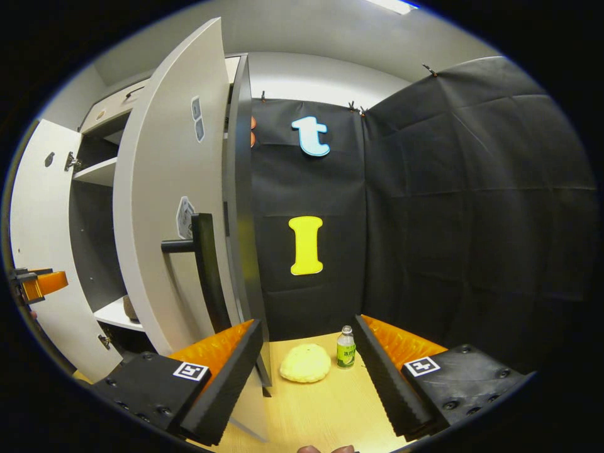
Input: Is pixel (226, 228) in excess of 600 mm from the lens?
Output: No
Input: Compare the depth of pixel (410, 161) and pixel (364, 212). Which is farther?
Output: pixel (364, 212)
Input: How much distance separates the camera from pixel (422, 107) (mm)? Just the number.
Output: 618
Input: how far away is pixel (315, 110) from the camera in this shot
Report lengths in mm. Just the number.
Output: 1027
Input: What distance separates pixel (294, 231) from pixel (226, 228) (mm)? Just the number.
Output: 683
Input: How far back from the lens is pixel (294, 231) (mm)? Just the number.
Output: 1005
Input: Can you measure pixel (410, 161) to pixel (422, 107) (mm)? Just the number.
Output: 309
